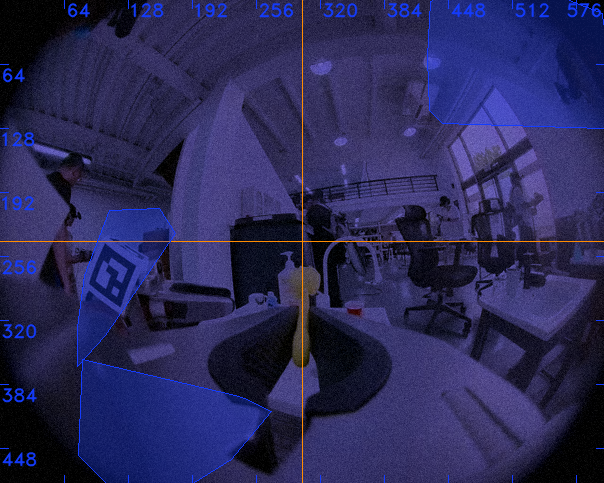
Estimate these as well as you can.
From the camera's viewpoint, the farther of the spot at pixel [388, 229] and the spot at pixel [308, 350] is the spot at pixel [388, 229].
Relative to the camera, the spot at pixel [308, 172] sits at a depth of 6.0 m.
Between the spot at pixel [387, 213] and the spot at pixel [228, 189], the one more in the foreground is the spot at pixel [228, 189].
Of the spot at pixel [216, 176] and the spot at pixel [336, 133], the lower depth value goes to the spot at pixel [216, 176].
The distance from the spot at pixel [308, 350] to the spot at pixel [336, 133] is 6.8 m.
